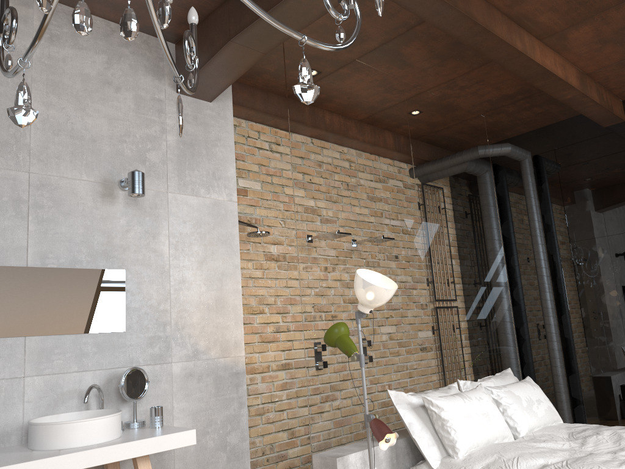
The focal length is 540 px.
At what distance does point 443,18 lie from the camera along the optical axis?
11.4 feet

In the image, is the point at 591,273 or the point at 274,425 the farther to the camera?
the point at 591,273

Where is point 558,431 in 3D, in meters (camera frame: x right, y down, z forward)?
(1.76, 1.41, 3.87)

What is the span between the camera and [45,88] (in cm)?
323

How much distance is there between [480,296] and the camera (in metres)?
5.02

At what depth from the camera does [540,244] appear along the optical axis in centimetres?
589

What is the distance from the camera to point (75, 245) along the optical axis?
318 cm

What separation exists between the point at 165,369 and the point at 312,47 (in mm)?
2492

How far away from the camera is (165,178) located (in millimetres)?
3675

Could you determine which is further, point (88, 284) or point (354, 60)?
point (354, 60)

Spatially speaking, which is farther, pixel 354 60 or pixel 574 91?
pixel 574 91

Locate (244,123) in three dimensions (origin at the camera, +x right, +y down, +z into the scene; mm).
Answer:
(-606, -986, 4816)

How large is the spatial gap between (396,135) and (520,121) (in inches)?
86.3

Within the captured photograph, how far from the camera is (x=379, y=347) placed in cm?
391

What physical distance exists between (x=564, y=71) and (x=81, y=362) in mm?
4295

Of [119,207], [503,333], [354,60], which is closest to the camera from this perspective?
[119,207]

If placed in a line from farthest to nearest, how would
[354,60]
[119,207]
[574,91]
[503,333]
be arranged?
1. [503,333]
2. [574,91]
3. [354,60]
4. [119,207]

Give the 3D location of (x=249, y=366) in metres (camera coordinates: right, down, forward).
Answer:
(-0.51, 1.07, 4.37)

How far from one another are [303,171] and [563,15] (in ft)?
7.34

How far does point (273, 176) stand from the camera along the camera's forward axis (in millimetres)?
4951

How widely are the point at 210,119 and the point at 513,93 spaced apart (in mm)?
3006

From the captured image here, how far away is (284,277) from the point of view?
4802 mm

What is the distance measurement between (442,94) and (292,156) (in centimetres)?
218
